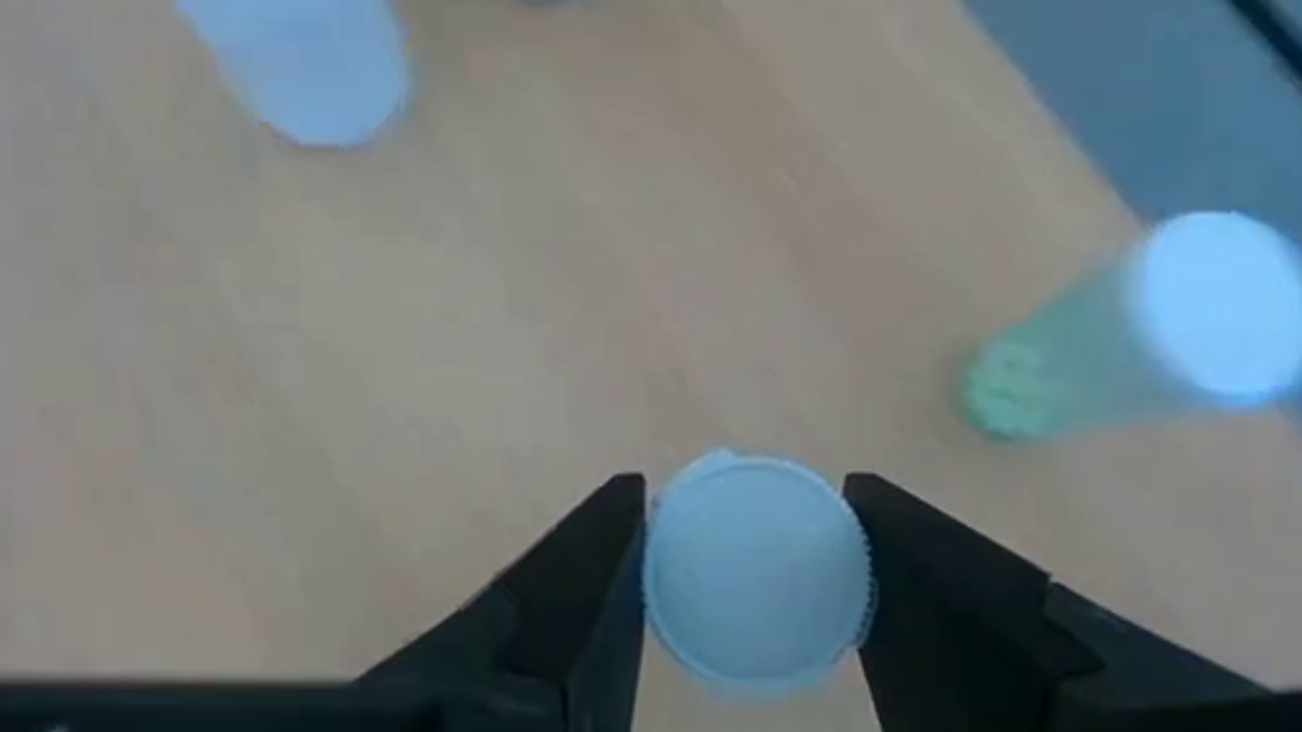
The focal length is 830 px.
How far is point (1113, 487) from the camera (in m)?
0.17
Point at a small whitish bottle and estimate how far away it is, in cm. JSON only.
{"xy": [756, 571], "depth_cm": 9.0}
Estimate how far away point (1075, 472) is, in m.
0.17
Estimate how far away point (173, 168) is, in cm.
16.7
